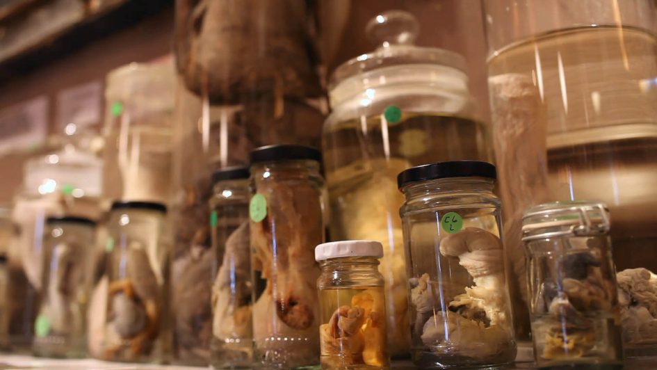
How broad is the brown specimen in jar at (288, 252)? [centimeters] Number only.
Answer: 4.3
Guess the length of the glass canister at (392, 139). [centimeters] Number only.
Answer: 27.2
What's the minimum gripper opening that fits around the pale preserved tissue at (469, 305)? [centimeters] Number only.
Answer: 6.2
